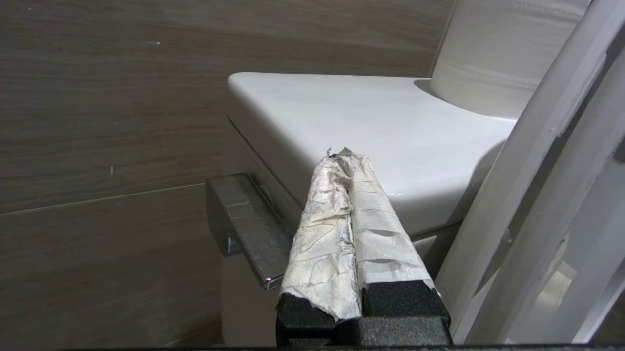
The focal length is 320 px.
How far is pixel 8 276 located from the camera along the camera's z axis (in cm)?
34.7

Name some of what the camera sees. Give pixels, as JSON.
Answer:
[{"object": "chrome lever", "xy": [244, 220]}]

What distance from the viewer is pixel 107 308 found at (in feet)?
1.494

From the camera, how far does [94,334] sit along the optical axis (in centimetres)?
46.7

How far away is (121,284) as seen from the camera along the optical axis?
44.9 centimetres

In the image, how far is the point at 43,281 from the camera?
375 millimetres

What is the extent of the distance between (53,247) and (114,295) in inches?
5.06

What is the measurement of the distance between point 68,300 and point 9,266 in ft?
0.308

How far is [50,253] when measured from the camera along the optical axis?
1.181ft

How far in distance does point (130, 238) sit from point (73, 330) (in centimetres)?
16.9

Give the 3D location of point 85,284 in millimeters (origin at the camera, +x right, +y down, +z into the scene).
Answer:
(-304, 140, 413)

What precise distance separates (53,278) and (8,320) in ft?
0.234

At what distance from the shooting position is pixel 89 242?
1.256 feet

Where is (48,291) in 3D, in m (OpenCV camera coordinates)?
(-0.331, 0.140, 0.386)

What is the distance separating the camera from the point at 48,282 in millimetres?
380
